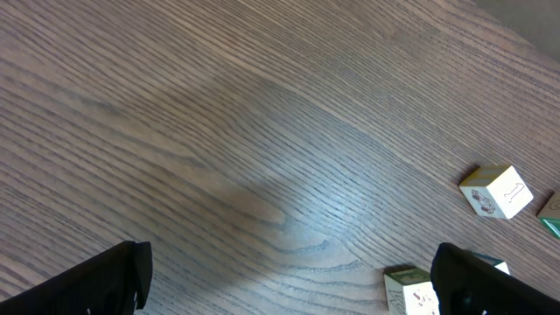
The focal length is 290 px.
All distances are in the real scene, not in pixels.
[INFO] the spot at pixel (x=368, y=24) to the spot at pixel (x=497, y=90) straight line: 13.3 centimetres.
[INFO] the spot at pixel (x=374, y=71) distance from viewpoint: 24.1 centimetres.
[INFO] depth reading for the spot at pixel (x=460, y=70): 25.2 centimetres.
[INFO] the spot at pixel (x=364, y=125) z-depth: 23.5 centimetres.
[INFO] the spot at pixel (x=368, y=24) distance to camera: 24.4 centimetres.
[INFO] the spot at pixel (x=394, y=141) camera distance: 23.7 centimetres.
